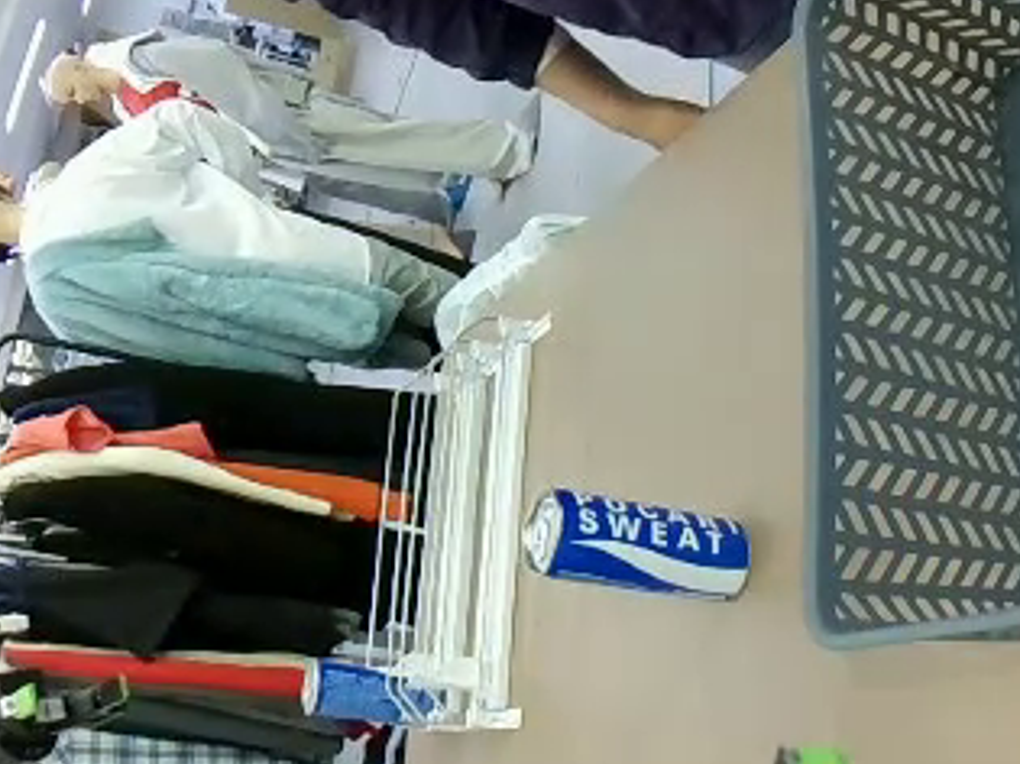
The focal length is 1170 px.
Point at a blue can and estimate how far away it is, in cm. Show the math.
Position in the image: (581, 535)
Endpoints: (630, 589), (642, 505)
Span in pixels = sqrt((642 - 630)^2 + (589 - 505)^2) = 85 px
Real span ≈ 5.0 cm
Depth = focal length * real span / span in pixels = 1170 * 5.0 / 85 = 68.8 cm
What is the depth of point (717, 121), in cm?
86.9
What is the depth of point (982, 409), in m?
0.496
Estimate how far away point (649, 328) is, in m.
0.919
